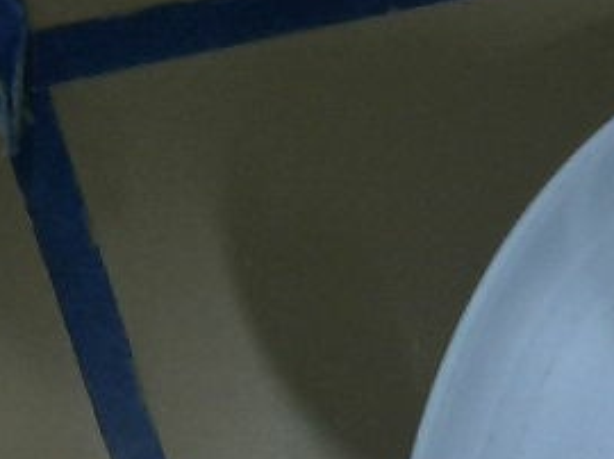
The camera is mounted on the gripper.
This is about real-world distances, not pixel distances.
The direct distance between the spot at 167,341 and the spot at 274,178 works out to 1.5 inches.
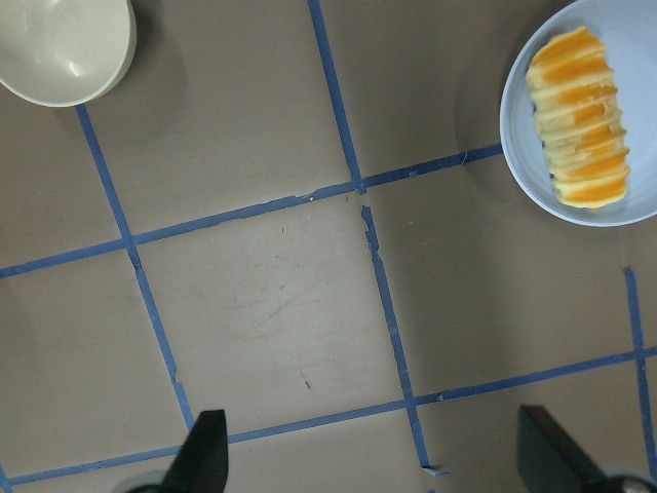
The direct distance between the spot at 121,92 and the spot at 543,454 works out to 18.0 inches.
